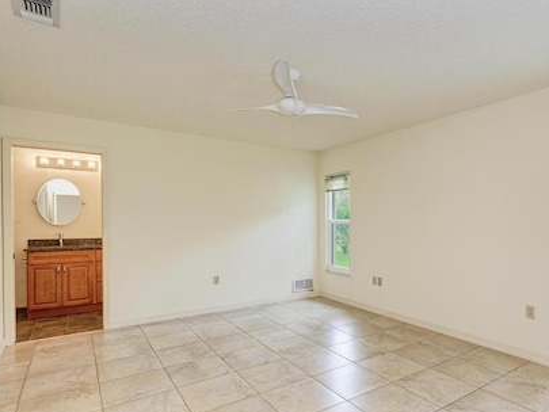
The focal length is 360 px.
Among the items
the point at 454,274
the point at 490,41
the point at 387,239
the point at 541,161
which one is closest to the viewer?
the point at 490,41

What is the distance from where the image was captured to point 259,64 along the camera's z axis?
8.90ft

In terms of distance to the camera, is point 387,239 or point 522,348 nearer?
point 522,348

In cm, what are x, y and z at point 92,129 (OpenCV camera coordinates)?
(-198, -85, 453)

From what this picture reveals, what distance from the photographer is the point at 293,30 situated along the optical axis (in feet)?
7.25

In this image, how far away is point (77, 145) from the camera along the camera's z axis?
4442 mm

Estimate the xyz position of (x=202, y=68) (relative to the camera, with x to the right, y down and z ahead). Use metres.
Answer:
(-0.50, -1.02, 2.87)

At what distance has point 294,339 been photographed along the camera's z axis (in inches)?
147

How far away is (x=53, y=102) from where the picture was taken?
13.0ft

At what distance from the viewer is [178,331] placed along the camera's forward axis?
4245 millimetres

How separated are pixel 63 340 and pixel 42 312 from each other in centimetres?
128

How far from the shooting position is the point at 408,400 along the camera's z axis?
7.63 feet

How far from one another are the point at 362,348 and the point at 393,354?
313 millimetres

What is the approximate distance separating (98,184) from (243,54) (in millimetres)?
4242

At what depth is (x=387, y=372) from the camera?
281cm

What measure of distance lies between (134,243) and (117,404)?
2.28 m

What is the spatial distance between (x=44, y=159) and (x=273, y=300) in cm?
376

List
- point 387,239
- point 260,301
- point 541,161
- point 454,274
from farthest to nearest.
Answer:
point 260,301
point 387,239
point 454,274
point 541,161

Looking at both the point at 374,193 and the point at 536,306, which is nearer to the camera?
the point at 536,306

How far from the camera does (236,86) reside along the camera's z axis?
3.17 meters

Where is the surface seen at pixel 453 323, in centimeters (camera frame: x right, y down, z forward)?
(193, 126, 354)

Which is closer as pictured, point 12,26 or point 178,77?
point 12,26

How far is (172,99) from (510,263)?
11.6 feet
